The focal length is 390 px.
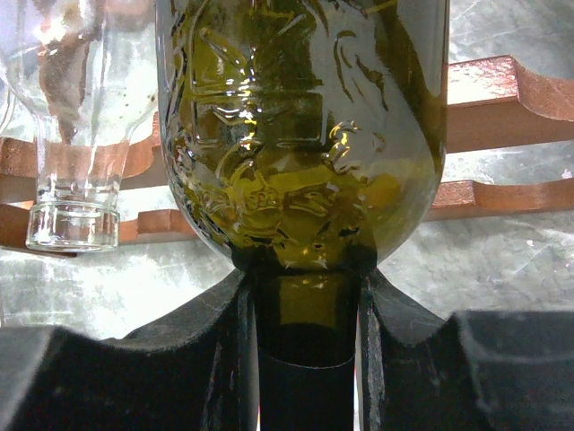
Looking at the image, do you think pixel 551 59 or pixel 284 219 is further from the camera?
pixel 551 59

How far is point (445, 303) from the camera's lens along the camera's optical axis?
0.23m

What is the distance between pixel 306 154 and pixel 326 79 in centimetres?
1.6

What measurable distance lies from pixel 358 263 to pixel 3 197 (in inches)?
7.29

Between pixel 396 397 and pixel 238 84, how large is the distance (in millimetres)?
66

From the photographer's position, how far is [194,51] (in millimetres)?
86

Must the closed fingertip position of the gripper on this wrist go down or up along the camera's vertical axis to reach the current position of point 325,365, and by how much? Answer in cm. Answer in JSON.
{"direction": "down", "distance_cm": 2.2}

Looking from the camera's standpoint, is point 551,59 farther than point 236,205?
Yes

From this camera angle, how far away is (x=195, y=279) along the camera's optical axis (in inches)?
11.71

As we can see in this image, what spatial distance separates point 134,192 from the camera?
1.101 feet

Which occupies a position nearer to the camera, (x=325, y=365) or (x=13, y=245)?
(x=325, y=365)

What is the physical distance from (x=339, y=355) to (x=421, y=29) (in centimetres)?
8.4

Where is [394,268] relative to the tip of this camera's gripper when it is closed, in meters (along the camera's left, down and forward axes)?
(-0.060, 0.017, 0.101)

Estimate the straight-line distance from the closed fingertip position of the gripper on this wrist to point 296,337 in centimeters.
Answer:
4.8

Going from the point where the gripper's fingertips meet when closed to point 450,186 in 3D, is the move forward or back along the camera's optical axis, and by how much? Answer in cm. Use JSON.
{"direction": "forward", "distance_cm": 6.6}

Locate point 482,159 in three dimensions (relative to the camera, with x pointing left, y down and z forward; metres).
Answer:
(-0.131, -0.038, 0.248)

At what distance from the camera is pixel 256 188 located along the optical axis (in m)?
0.09

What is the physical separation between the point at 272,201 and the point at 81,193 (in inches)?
4.00

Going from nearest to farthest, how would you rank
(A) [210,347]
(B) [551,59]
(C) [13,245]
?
1. (A) [210,347]
2. (B) [551,59]
3. (C) [13,245]

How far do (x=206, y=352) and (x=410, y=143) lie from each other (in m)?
0.06

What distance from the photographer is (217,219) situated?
96 millimetres

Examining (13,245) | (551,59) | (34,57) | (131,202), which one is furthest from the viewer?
(131,202)

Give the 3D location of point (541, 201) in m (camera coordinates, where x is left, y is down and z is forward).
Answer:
(-0.149, -0.008, 0.212)

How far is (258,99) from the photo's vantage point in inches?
3.21

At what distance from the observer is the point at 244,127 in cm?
8.4

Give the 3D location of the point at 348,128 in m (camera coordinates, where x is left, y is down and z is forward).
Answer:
(-0.013, -0.018, 0.082)

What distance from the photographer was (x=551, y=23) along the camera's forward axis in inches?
9.97
